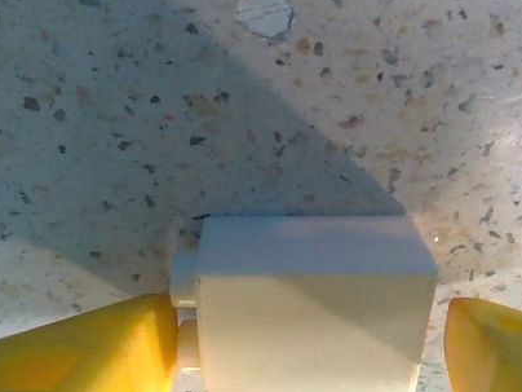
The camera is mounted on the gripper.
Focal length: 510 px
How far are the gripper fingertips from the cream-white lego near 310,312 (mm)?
Around 13mm
